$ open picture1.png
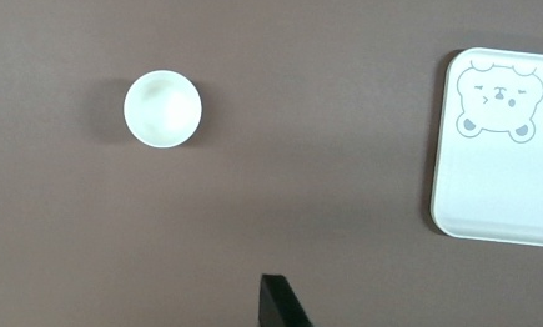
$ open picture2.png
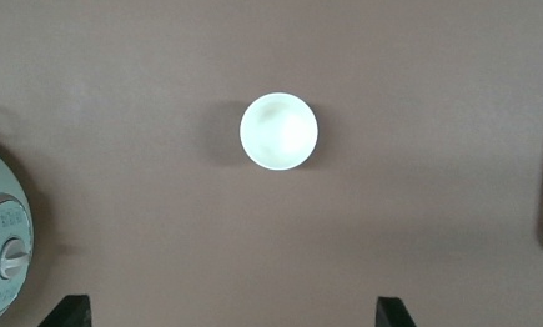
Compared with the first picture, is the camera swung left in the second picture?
yes
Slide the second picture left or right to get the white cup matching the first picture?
left
